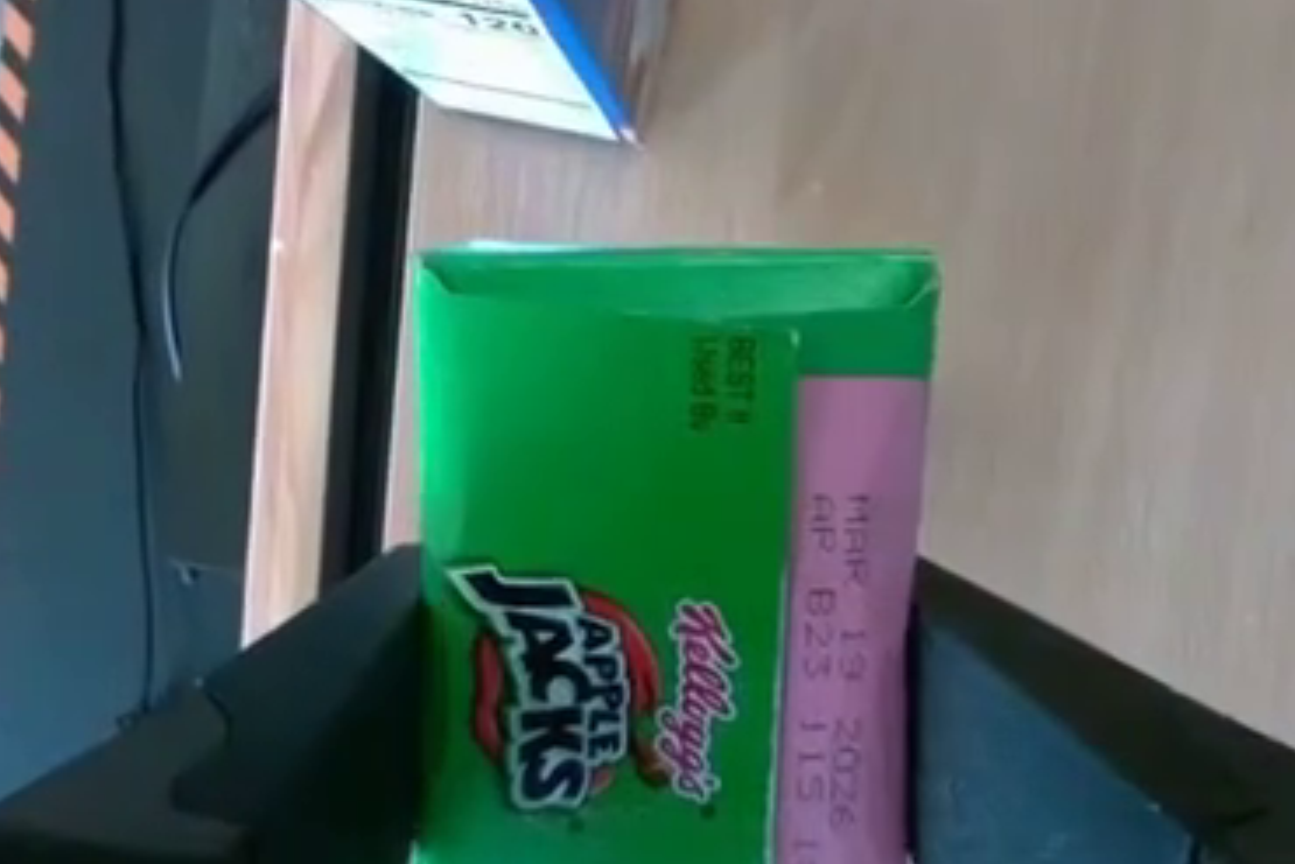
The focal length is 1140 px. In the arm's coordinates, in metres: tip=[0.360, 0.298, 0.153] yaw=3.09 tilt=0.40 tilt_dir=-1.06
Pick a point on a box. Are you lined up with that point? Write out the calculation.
Box: at (673, 393)
Going straight down, the gripper lands at: (665, 602)
Error right in the image: about 0.004 m
Error up in the image: about 0.020 m
Image right, in the arm's axes = (cos(yaw), sin(yaw)) = (cos(3.09), sin(3.09)) = (-0.999, 0.052)
Image up, in the arm's axes = (-sin(yaw), cos(yaw)) = (-0.052, -0.999)
Move = error right * image right + error up * image up = 0.004 * (-0.999, 0.052) + 0.020 * (-0.052, -0.999) = (-0.005, -0.020) m
Goal = tip + move = (0.360, 0.298) + (-0.005, -0.020) = (0.355, 0.278) m
Length of the move = sqrt((-0.005)^2 + (-0.020)^2) = 0.021 m
Lined up (within 0.02 m)? 0.021 >= 0.02, so no
